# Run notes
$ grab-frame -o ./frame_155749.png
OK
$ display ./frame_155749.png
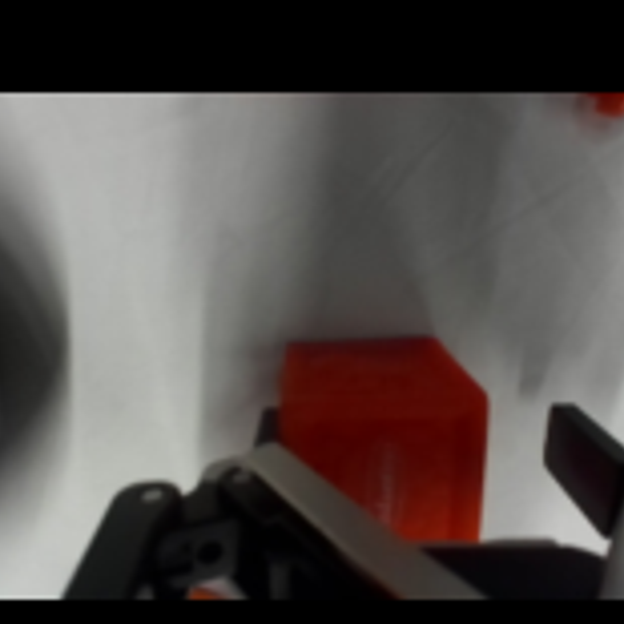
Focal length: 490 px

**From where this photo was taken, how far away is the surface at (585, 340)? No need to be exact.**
About 179 millimetres from the camera.

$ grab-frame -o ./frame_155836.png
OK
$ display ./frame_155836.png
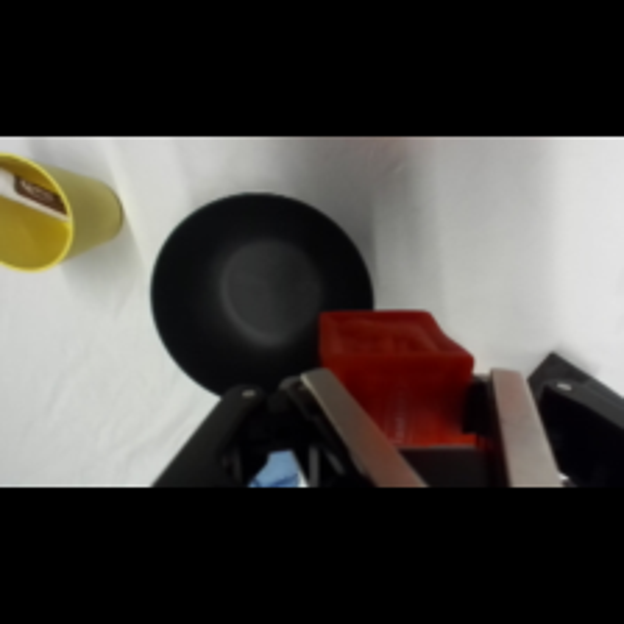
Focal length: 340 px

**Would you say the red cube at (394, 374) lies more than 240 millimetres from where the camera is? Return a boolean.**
false

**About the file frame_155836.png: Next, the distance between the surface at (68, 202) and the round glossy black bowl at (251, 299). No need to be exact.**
roughly 158 millimetres

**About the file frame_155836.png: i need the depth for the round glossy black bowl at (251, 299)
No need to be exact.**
328 millimetres.

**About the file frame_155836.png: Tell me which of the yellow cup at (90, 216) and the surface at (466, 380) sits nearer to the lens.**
Should be the surface at (466, 380).

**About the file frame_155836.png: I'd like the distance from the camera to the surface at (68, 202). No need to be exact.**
Somewhere near 233 millimetres.

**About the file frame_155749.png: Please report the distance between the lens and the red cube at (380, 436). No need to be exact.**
Maybe 130 millimetres.

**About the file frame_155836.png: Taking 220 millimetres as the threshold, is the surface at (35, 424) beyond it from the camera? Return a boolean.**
true

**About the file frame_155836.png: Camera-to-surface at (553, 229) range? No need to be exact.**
It's 302 millimetres away.

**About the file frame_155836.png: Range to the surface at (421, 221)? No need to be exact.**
It's about 303 millimetres away.

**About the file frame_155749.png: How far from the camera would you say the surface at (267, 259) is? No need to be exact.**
Maybe 169 millimetres.

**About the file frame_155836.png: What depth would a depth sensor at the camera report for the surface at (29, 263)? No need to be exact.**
260 millimetres, roughly.

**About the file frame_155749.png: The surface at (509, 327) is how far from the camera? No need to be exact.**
It's 177 millimetres away.

